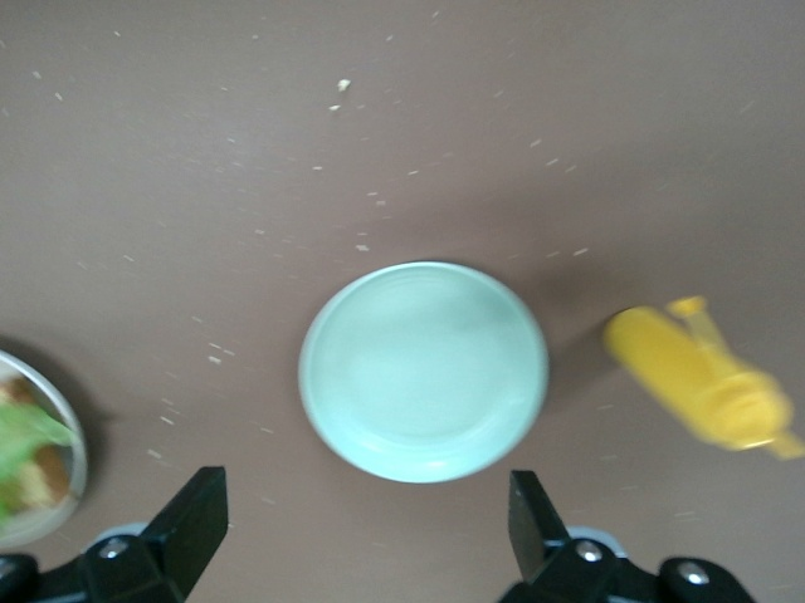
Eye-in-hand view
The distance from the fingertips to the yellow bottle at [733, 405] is 9.1 inches.
